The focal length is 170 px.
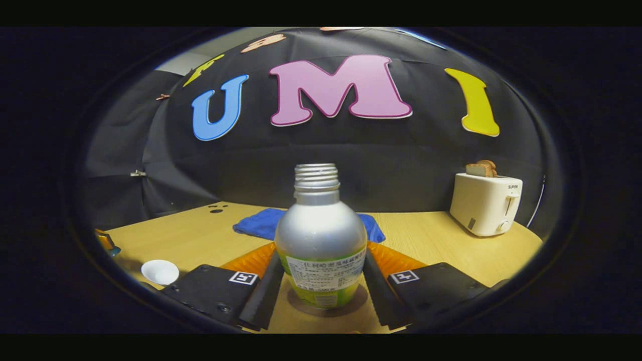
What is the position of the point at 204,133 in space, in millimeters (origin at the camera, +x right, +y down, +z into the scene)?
(-449, -287, 502)

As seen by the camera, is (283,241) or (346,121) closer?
(283,241)

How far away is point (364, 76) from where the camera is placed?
310 millimetres

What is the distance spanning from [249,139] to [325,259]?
20.07 inches

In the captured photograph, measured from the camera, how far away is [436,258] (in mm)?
189

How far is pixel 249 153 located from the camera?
49.8cm

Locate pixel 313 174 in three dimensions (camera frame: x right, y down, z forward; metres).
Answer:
(-0.002, -0.015, 0.100)

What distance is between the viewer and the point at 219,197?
638 mm

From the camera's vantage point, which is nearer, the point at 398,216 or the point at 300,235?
the point at 300,235

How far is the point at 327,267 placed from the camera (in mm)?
94

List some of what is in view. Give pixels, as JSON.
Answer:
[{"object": "coaster", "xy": [328, 312]}]

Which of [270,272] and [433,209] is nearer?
[270,272]

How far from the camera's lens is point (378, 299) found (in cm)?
7.4

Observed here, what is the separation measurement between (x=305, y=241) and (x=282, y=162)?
16.82 inches

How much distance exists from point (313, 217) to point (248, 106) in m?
0.52

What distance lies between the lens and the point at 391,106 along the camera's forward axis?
33.0 centimetres

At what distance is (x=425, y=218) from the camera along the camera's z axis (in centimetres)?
35.1

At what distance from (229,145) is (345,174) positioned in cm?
41.6
